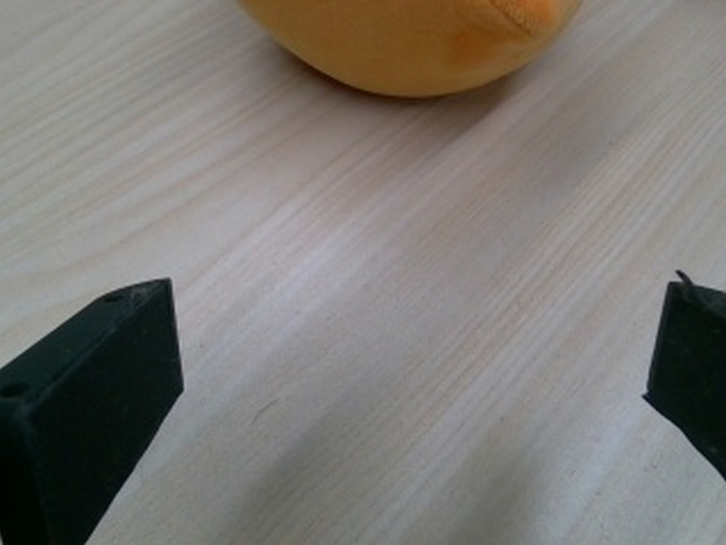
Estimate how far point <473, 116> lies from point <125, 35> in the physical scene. approx. 15.0 cm
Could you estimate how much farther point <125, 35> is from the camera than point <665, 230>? approx. 4.8 cm
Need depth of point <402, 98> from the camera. approx. 19.2 cm
